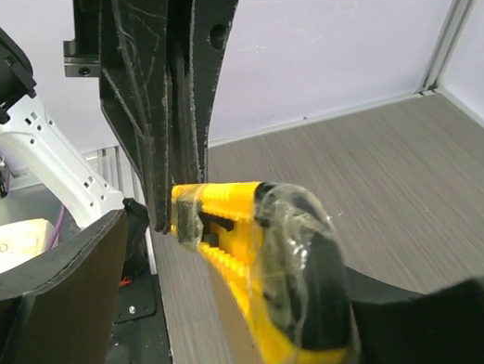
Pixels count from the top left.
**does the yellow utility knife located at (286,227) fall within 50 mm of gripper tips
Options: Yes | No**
No

